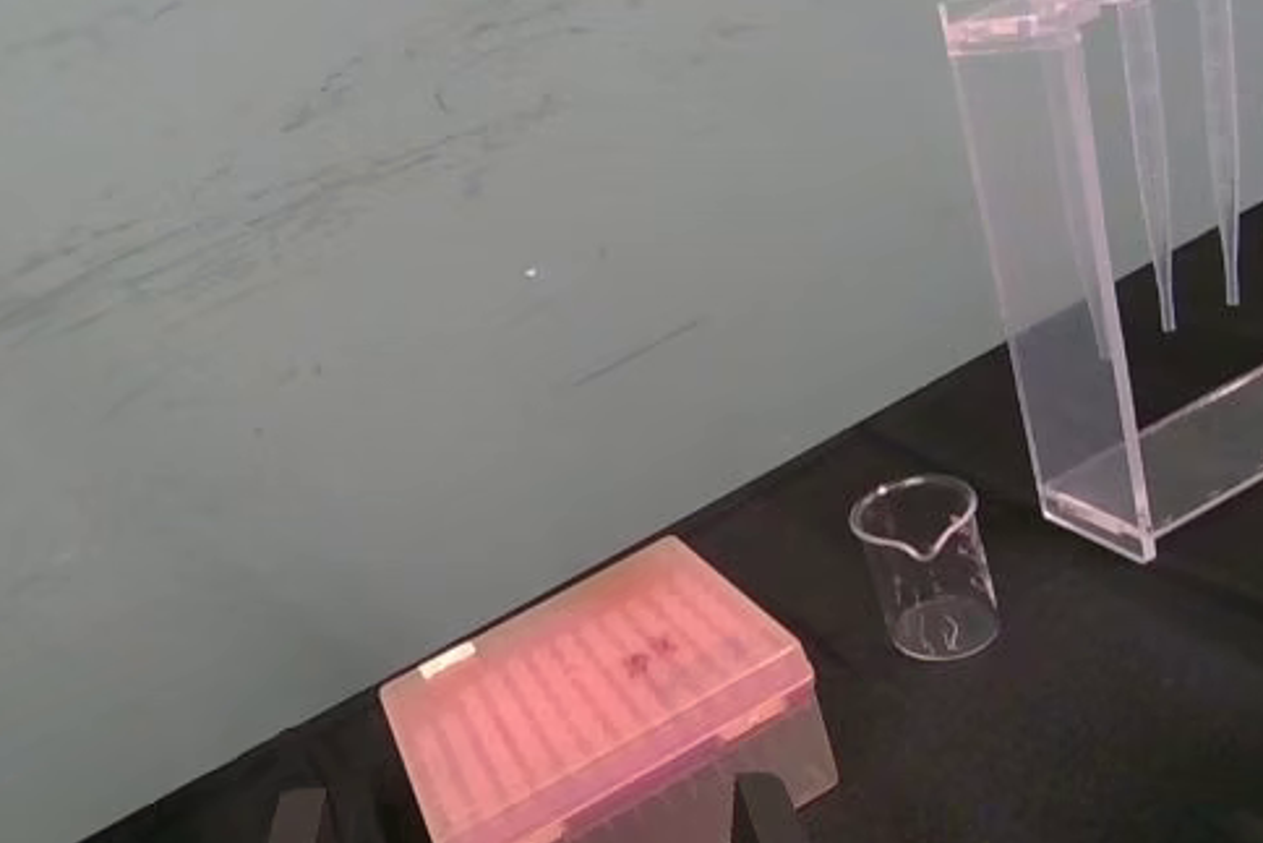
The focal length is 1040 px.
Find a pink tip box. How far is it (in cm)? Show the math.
Position in the image: (604, 726)
Endpoints: (432, 838), (797, 642)
Apparent size = sqrt((797 - 432)**2 + (838 - 642)**2) = 414 px
Real size ~ 11.5 cm
Distance = focal length * real size / apparent size = 1040 * 11.5 / 414 = 28.9 cm
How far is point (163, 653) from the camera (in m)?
0.67
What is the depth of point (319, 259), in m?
0.62
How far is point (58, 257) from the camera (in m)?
0.58
